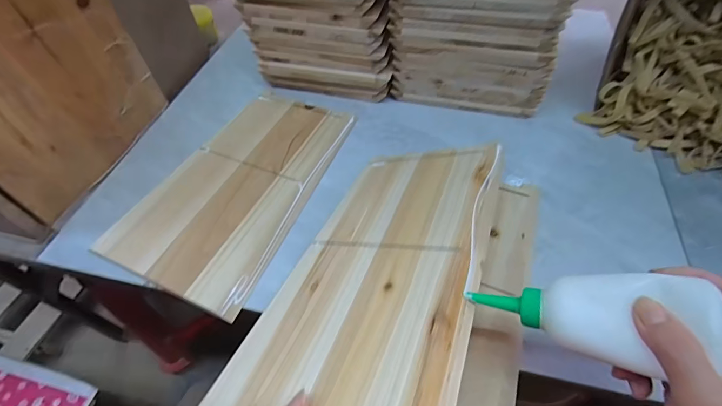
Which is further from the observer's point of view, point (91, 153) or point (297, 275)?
point (91, 153)

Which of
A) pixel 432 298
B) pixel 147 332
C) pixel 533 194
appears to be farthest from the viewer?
pixel 147 332

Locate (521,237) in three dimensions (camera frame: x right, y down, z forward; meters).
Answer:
(0.194, 0.042, 0.447)

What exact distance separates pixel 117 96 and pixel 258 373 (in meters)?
0.495

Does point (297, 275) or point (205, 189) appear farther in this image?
point (205, 189)

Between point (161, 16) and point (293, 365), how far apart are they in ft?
2.002

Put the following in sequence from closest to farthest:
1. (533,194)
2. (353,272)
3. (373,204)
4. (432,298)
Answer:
(432,298) → (353,272) → (373,204) → (533,194)

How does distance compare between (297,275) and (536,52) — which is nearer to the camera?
(297,275)

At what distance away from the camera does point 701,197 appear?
0.495 m

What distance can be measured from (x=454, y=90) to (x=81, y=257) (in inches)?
23.04

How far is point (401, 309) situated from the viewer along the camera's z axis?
31.4 cm

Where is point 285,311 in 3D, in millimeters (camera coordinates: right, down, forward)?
(-77, 111, 379)

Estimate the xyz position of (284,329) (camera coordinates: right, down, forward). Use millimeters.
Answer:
(-74, 123, 360)

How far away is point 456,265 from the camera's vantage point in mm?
326

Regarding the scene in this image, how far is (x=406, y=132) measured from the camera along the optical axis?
59.9 centimetres

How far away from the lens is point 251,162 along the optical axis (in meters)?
0.548

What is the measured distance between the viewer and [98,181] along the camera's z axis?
56.3cm

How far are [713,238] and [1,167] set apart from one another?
871mm

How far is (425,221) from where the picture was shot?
0.382 meters

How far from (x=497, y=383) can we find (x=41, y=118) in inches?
24.56

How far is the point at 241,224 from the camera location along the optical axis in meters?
0.472

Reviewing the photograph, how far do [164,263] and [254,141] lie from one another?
0.222 meters

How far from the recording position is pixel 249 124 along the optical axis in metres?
0.594
